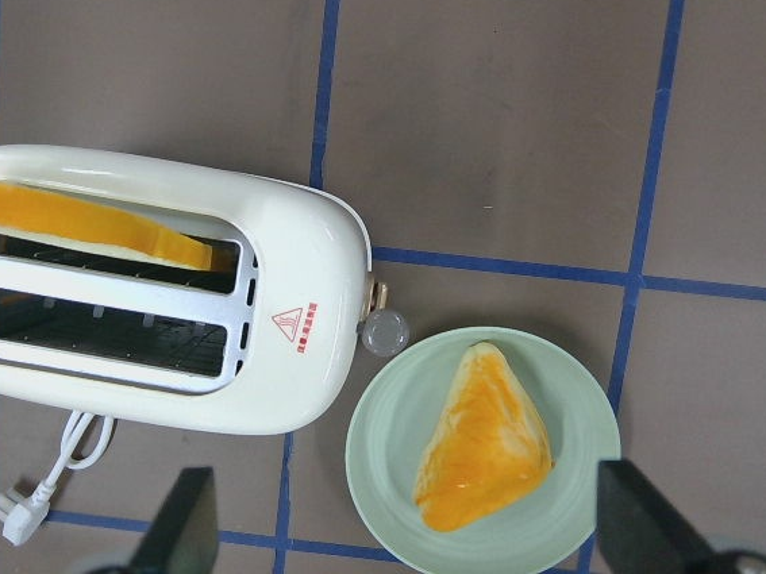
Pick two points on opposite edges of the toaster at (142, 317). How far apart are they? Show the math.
Real size ≈ 12.9 cm
Edges: (125, 417), (170, 161)
Apparent size = √((170 − 125)² + (417 − 161)²) = 260 px
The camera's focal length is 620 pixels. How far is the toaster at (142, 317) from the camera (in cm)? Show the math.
Distance from the camera = focal length × real size / apparent size = 620 × 12.9 / 260 = 30.8 cm
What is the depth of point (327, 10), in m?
0.441
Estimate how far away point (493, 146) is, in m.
0.449
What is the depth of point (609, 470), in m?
0.139
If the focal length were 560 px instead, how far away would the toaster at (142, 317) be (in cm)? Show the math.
Distance from the camera = focal length × real size / apparent size = 560 × 12.9 / 260 = 27.8 cm
